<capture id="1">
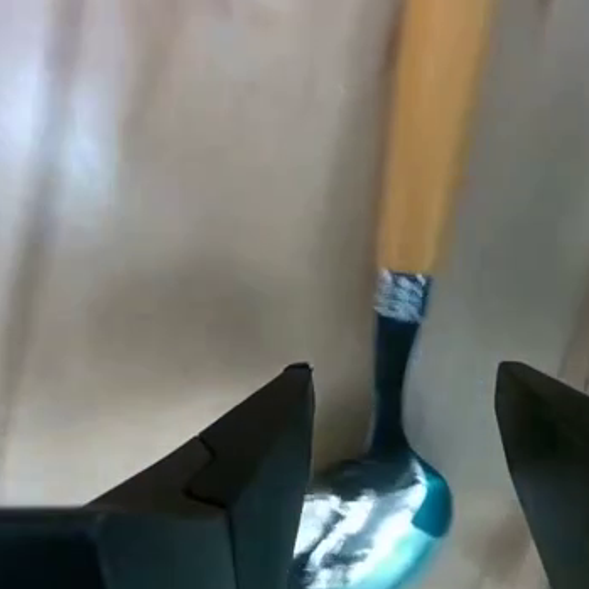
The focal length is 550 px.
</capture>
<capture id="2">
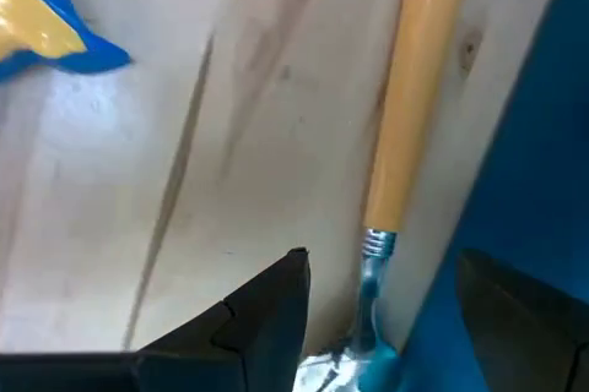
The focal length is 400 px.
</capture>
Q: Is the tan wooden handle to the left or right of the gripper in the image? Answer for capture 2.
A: right
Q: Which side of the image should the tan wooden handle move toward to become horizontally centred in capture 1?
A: left
